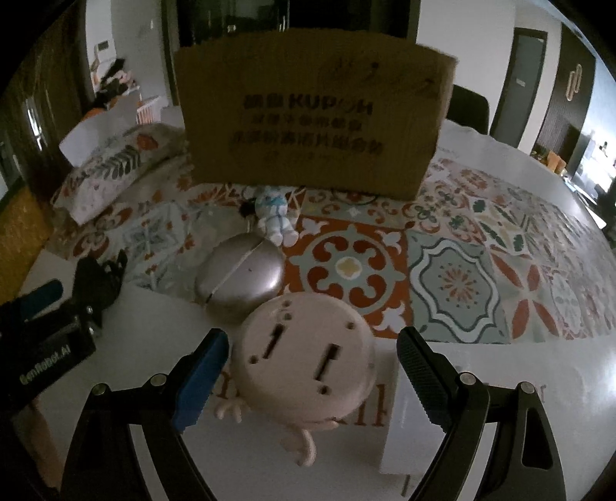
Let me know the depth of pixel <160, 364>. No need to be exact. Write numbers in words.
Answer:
Twelve centimetres.
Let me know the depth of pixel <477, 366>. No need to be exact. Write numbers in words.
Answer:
Twelve centimetres.
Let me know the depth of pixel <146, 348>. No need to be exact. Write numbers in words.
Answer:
Twelve centimetres.
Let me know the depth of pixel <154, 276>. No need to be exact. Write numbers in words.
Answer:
Sixteen centimetres.
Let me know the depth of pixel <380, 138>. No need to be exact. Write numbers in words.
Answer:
Seventeen centimetres.
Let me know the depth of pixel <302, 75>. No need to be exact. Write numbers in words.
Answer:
Thirteen centimetres.
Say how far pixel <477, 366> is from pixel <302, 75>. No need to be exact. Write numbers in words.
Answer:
Twenty-four centimetres.
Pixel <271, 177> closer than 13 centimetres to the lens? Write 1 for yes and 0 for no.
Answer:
0
